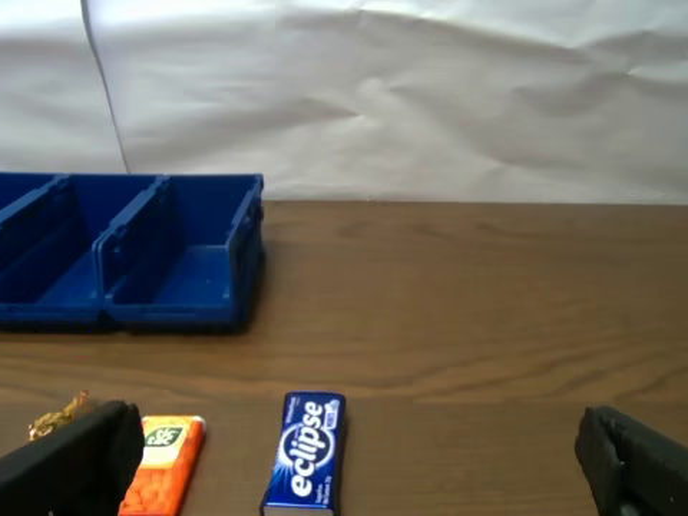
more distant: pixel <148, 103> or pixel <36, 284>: Pixel <148, 103>.
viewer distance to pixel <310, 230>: 54 cm.
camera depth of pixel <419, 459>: 28 cm.
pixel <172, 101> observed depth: 54 cm.
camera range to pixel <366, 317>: 40 cm.
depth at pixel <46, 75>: 54 cm.
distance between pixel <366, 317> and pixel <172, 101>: 35 cm.
